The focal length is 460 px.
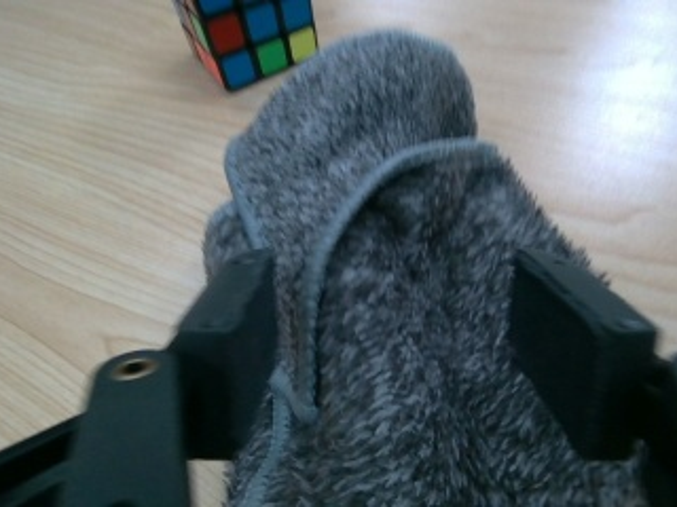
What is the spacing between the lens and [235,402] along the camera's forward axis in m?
0.070

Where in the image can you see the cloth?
(407,307)

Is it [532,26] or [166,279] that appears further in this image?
[532,26]

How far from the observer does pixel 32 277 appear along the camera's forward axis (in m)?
0.184

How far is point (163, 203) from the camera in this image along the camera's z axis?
199 millimetres

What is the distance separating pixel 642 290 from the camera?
148mm

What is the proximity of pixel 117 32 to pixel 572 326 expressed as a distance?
1.064 feet

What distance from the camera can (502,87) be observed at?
218 millimetres

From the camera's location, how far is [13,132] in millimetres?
245

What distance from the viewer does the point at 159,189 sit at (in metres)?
0.205

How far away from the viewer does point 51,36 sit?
11.95 inches

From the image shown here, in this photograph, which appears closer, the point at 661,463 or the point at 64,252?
the point at 661,463

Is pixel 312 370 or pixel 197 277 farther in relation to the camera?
pixel 197 277

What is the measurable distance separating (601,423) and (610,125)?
16.8 cm

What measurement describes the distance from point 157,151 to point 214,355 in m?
0.178

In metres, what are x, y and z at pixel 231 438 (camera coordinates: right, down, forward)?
(-0.016, 0.028, 0.071)

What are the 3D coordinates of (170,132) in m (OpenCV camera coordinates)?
(-0.082, -0.060, 0.228)

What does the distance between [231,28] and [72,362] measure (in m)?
0.160
